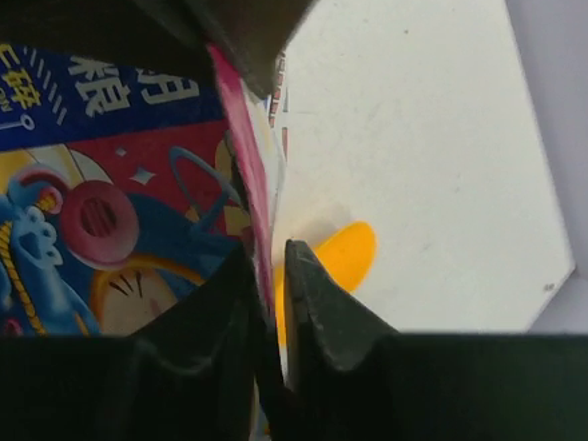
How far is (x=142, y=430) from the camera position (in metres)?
0.035

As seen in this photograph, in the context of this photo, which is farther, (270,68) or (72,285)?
(72,285)

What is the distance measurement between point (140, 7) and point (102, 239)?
0.133m

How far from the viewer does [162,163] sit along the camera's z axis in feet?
0.538

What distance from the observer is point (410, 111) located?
0.542 m

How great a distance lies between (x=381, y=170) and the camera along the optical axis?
52.9 centimetres

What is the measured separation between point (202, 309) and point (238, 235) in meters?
0.076

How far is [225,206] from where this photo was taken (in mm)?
163

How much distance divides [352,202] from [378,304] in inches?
4.58

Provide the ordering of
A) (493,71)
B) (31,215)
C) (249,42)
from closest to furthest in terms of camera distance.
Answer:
(249,42) → (31,215) → (493,71)

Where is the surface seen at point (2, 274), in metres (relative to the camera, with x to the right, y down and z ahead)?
(-0.119, 0.022, 0.214)

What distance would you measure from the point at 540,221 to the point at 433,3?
34.7cm

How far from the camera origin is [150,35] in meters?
0.075

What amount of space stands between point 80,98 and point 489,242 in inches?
23.10

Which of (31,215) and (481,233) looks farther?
(481,233)

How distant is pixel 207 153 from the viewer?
0.158 m

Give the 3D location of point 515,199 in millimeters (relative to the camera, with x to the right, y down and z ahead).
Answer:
(284, -27, 678)

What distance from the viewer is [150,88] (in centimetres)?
15.3

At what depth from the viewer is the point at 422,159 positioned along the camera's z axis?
1.849ft

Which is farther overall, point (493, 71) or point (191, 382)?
point (493, 71)

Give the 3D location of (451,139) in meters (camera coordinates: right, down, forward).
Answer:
(0.175, -0.091, 0.586)

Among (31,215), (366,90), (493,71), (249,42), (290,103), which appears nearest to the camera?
(249,42)

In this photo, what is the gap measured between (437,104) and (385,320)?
0.777 feet
